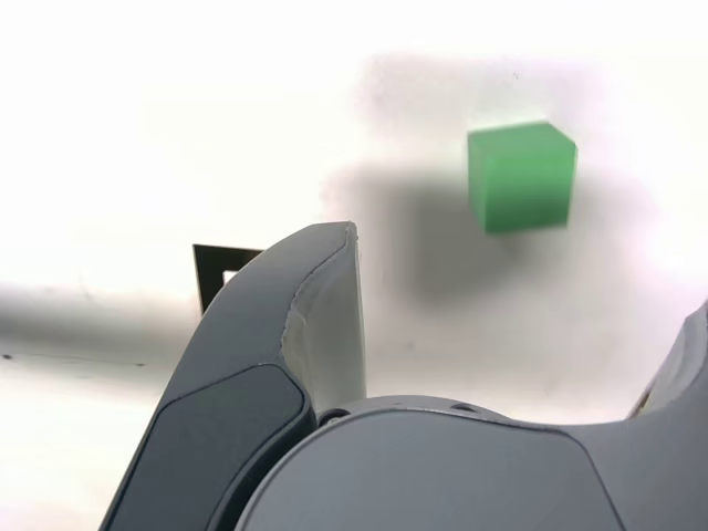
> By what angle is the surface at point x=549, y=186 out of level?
roughly 2°
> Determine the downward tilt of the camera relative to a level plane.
roughly 57°
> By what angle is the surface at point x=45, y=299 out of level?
roughly 0°
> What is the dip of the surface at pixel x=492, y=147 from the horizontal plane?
roughly 89°
